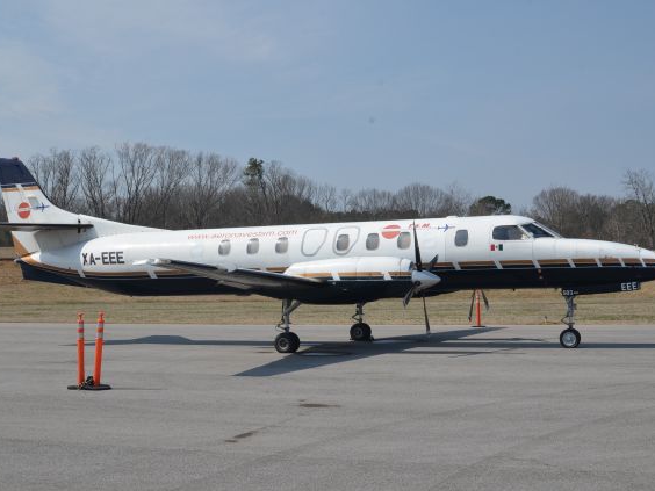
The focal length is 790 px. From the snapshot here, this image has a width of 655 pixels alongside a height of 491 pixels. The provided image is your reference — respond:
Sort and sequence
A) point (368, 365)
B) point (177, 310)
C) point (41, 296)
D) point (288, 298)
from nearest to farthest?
point (368, 365), point (288, 298), point (177, 310), point (41, 296)

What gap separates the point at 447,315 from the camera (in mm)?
33406

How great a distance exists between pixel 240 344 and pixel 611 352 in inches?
390

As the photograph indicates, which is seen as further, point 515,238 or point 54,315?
point 54,315

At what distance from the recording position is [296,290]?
19445 mm

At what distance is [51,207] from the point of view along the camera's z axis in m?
25.6

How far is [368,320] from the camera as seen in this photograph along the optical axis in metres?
31.1

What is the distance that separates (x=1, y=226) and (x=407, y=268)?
1253 centimetres

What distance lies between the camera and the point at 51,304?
50.4 meters

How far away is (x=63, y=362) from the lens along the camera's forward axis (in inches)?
712

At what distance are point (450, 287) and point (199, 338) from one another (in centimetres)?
836

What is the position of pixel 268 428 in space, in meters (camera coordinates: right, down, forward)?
(-0.76, 2.37, 10.16)

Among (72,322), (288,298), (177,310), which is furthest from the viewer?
(177,310)

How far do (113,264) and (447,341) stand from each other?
33.1 ft

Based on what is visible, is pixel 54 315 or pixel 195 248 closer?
pixel 195 248

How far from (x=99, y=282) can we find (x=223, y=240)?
173 inches

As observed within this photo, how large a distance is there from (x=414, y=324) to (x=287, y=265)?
8639 mm

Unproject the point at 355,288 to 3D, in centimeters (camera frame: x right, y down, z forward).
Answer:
(68, 103, 1890)

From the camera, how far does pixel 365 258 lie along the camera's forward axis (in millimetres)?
19340

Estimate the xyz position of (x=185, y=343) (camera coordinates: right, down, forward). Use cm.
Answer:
(-417, 286, 2301)

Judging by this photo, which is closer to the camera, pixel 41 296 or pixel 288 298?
pixel 288 298

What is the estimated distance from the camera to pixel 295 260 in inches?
842

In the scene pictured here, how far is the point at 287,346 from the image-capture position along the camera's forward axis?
759 inches
